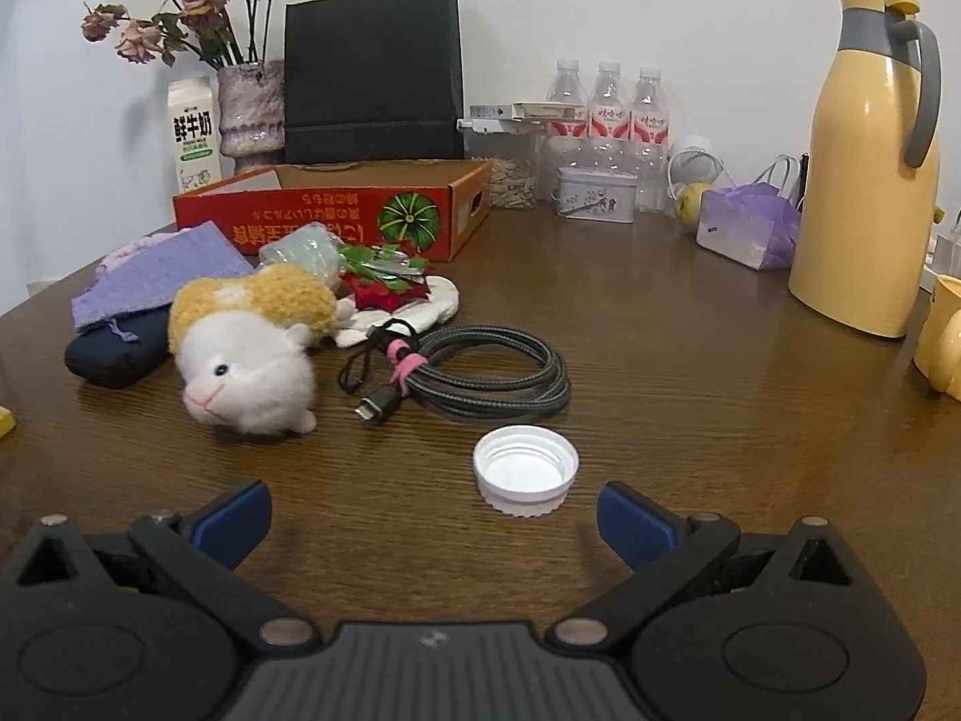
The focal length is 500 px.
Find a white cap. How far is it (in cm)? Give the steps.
Location: (526, 475)
Edges: (473, 471), (578, 471)
Size in the image = 578 − 473 = 105 px
Physical size ≈ 4.0 cm
Distance = focal length × physical size ÷ size in the image = 500 × 4.0 ÷ 105 = 19.0 cm
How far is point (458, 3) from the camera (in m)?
0.62
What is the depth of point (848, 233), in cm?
30.8
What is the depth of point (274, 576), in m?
0.16
